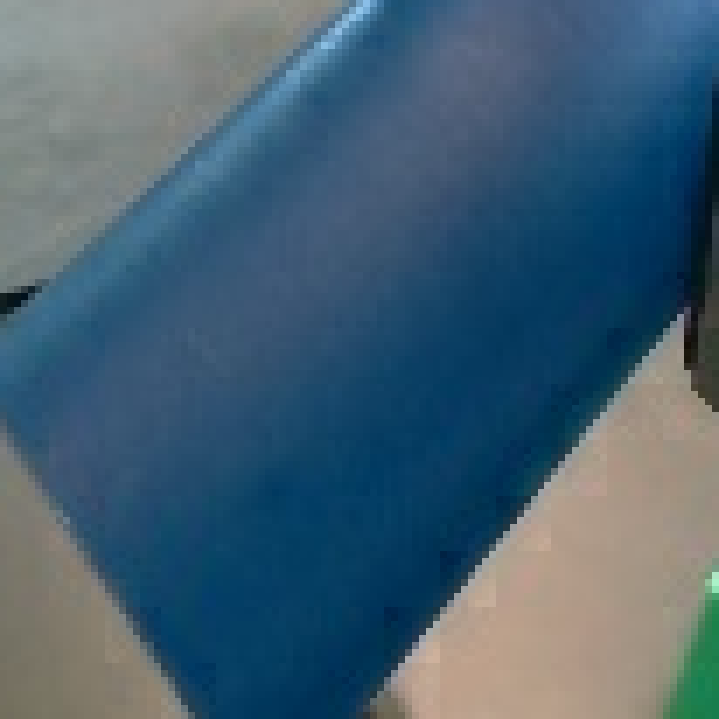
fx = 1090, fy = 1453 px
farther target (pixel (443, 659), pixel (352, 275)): Pixel (443, 659).
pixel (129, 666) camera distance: 31.0 centimeters.
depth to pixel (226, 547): 10.9 centimeters.
